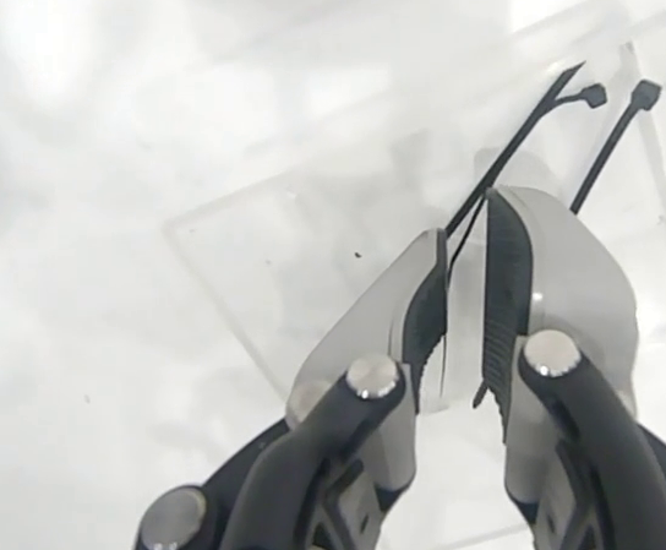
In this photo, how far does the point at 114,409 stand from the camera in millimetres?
186

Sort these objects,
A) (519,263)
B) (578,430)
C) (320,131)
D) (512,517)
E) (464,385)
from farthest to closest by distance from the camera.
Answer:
1. (512,517)
2. (464,385)
3. (320,131)
4. (519,263)
5. (578,430)

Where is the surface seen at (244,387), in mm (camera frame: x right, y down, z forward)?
(-23, 32, 172)

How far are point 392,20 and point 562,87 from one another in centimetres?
4.0

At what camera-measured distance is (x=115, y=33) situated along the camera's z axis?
12.9 cm

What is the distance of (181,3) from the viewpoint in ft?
0.400

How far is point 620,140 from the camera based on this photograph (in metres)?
0.112

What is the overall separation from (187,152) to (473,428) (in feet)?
0.359

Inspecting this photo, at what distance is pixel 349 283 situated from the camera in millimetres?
147

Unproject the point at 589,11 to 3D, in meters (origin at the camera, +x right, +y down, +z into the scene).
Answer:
(0.054, -0.056, 0.102)

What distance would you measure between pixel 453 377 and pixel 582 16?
100 mm

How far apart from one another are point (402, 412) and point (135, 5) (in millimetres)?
102

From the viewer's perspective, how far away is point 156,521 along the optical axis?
85 mm

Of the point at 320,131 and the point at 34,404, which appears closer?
the point at 320,131

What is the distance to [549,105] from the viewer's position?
113 millimetres

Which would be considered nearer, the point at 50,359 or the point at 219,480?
the point at 219,480

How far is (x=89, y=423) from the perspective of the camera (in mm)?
191
